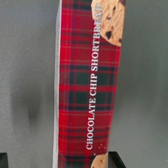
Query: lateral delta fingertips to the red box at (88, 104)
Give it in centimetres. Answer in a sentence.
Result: The lateral move that lines the hand up with the red box at (88, 104) is 2.4cm to the right.
